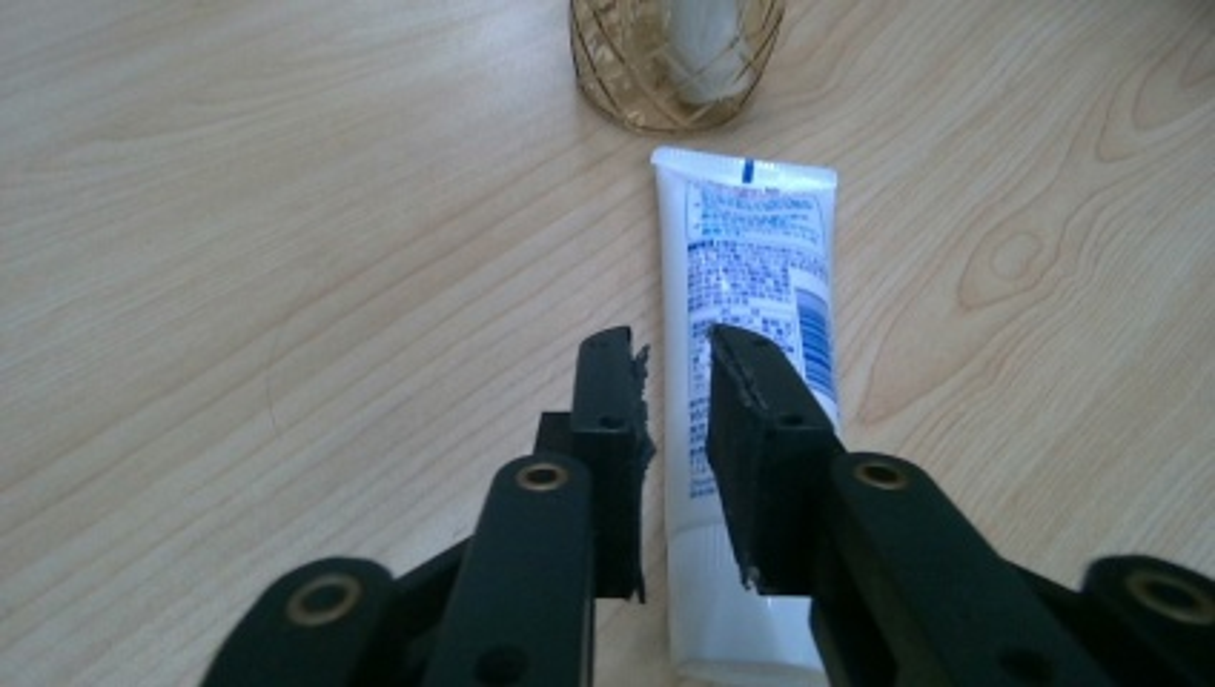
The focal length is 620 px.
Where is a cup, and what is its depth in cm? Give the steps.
Pixel: (669, 52)
Endpoints: (577, 67), (763, 67)
Apparent size = 763 − 577 = 186 px
Actual size ≈ 6.4 cm
Distance = focal length × actual size ÷ apparent size = 620 × 6.4 ÷ 186 = 21.3 cm
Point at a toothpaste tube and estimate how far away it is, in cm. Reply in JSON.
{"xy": [743, 207], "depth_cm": 19.1}
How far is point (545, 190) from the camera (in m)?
0.209
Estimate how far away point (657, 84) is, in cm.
20.6
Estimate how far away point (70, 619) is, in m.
0.143
